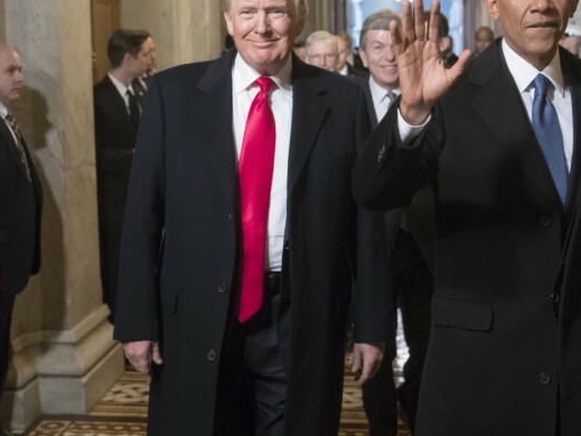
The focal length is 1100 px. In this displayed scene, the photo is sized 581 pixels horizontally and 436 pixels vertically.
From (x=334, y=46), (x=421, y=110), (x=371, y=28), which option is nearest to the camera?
(x=421, y=110)

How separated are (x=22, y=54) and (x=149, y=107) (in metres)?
2.76

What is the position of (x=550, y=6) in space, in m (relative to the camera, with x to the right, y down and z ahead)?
(0.61, -0.50, 2.53)

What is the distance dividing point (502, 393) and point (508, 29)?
0.87 metres

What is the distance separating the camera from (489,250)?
2.57 meters

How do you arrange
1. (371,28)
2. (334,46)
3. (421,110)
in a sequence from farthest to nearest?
(334,46), (371,28), (421,110)

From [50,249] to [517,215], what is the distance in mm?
3804

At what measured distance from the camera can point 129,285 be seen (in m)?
3.16

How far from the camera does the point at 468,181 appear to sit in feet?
8.42

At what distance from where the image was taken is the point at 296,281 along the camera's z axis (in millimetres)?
3050

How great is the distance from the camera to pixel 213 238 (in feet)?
10.1

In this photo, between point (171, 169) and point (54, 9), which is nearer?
point (171, 169)

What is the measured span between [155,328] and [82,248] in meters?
3.00

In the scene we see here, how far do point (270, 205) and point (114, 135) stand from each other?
4.18m

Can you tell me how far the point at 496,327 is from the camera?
255 cm

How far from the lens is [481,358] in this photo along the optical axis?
256 centimetres

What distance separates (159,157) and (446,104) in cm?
91

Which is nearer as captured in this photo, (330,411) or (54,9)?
(330,411)

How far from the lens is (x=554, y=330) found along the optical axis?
251cm

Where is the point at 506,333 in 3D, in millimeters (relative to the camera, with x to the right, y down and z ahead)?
(507, 271, 2542)

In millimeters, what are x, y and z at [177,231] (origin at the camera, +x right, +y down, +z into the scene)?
(-317, 38, 3136)

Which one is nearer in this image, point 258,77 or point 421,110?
point 421,110

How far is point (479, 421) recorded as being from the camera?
102 inches
